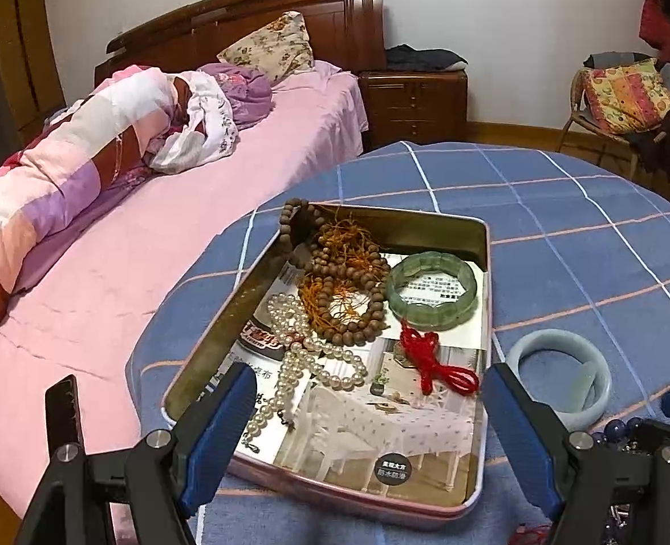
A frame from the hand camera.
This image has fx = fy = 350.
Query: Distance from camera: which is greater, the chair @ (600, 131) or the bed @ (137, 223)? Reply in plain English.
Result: That would be the chair.
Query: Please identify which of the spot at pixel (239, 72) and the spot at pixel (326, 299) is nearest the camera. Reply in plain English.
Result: Pretty sure it's the spot at pixel (326, 299).
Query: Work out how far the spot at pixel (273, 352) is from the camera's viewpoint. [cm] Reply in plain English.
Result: Depth: 22.2 centimeters.
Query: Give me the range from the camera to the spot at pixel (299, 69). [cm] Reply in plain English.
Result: That's 146.7 centimeters.
